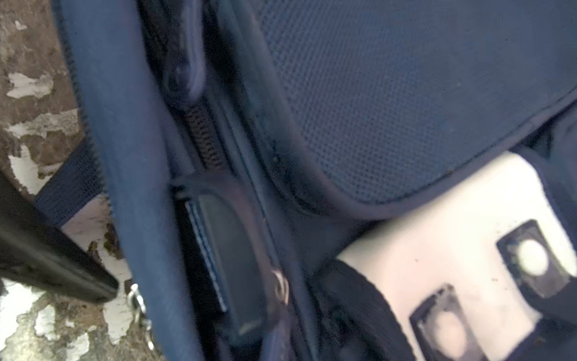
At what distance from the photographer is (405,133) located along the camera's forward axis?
0.11 meters

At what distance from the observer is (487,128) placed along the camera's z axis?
0.424ft

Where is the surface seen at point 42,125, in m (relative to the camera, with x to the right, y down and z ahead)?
(-0.133, -0.028, 0.151)

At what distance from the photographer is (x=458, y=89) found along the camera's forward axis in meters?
0.13

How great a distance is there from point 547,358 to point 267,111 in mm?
129

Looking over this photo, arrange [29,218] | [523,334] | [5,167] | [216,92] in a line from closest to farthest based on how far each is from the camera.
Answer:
1. [29,218]
2. [216,92]
3. [523,334]
4. [5,167]

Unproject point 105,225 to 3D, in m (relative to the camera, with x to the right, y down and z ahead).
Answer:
(-0.095, 0.022, 0.146)

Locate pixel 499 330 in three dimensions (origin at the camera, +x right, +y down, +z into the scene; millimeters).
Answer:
(70, 48, 112)

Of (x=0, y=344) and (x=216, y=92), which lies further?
(x=0, y=344)

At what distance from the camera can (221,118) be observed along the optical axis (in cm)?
8.0

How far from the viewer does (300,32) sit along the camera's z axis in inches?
3.51

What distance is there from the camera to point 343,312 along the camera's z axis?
0.295 ft

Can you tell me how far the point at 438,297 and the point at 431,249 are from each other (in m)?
0.01

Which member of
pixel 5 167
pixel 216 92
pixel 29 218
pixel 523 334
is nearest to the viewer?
pixel 29 218

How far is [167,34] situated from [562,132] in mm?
172

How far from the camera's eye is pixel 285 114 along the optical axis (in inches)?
3.19

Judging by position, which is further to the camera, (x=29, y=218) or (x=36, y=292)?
(x=36, y=292)

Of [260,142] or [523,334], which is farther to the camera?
[523,334]

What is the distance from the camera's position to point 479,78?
13.6 cm

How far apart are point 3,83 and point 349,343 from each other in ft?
0.68

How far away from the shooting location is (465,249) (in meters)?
0.12

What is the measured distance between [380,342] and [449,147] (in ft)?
0.22

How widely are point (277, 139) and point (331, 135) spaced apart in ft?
0.06
